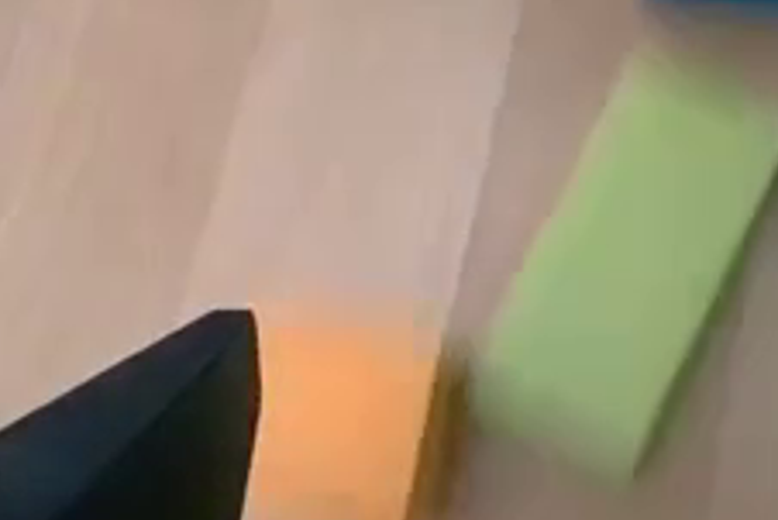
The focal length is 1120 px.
If this photo were flipped top-to-bottom, on which side would the green bar appear, right or left? Answer in JSON. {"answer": "right"}
Is it true that the green bar is anywhere but the right half of the image? Answer in JSON. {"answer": "no"}
